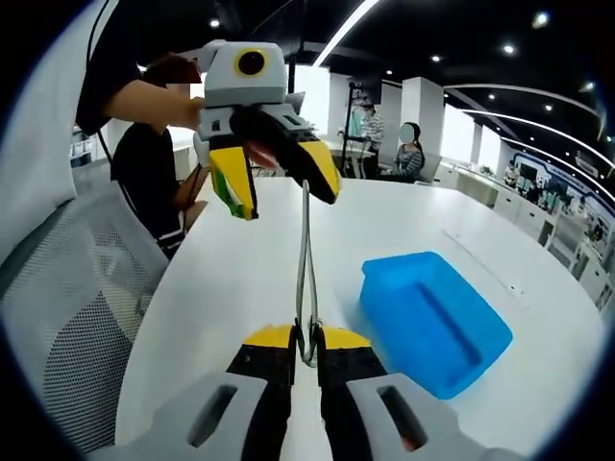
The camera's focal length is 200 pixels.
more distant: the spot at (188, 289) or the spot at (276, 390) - the spot at (188, 289)
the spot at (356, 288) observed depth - 255 mm
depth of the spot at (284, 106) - 166 mm
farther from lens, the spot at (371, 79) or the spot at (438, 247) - the spot at (371, 79)
